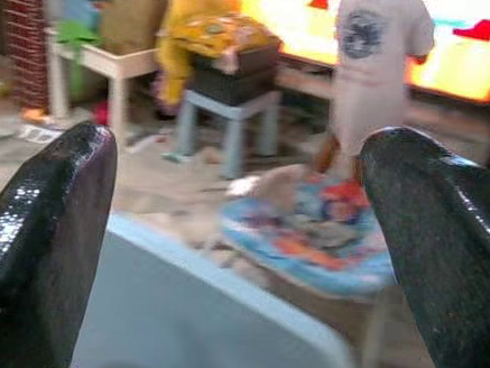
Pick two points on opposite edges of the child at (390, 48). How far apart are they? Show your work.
Real size: about 22.2 cm
Edge pixels: (339, 40), (428, 54)
Size in pixels = sqrt((428 - 339)^2 + (54 - 40)^2) = 90 px
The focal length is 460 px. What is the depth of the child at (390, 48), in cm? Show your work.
Distance from the camera = focal length * real size / size in pixels = 460 * 22.2 / 90 = 113.5 cm
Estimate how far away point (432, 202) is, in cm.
7.4
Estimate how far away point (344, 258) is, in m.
1.052
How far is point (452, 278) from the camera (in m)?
0.068
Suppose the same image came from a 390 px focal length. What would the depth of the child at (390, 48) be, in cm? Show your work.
Distance from the camera = focal length * real size / size in pixels = 390 * 22.2 / 90 = 96.2 cm
